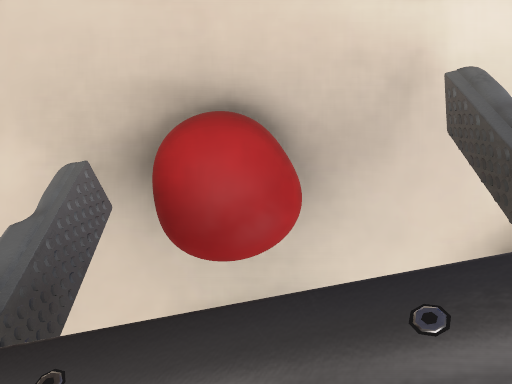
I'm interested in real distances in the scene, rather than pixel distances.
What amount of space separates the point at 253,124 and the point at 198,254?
0.148 feet

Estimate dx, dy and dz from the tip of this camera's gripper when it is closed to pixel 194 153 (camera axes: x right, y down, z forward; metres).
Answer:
(-0.021, 0.003, -0.005)

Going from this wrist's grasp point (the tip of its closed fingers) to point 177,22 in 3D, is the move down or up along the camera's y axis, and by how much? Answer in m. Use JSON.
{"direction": "up", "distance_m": 0.040}

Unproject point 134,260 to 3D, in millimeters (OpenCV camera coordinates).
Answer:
(-55, 31, 217)

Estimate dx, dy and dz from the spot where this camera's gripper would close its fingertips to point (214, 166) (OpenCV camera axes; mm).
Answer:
(-15, 7, -7)

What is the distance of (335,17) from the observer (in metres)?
0.16

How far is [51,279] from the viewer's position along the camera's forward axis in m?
0.12

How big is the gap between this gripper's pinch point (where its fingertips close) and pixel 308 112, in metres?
0.03

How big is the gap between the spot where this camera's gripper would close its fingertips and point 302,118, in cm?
3.1

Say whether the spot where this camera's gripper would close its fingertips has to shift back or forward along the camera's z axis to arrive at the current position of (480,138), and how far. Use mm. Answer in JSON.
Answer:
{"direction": "back", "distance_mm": 33}

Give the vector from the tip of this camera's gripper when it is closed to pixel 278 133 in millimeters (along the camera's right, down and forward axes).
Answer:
(6, -7, 28)

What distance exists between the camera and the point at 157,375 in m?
0.06

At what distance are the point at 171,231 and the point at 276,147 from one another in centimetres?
4.3

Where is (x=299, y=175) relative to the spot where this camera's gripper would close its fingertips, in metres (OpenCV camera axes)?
(0.015, 0.008, 0.039)

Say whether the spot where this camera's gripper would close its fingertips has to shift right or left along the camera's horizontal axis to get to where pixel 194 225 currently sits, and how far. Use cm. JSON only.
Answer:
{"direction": "left", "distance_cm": 2.1}

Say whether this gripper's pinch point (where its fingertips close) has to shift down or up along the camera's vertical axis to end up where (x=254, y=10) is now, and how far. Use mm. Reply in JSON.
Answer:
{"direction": "up", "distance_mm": 44}

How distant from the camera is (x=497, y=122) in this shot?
0.11 meters

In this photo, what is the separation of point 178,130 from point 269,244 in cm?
4.6

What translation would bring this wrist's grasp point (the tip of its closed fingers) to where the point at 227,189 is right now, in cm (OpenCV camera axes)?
(-1.1, 1.4, -0.8)

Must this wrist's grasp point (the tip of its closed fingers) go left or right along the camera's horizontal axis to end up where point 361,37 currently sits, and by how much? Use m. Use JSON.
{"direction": "right", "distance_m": 0.032}
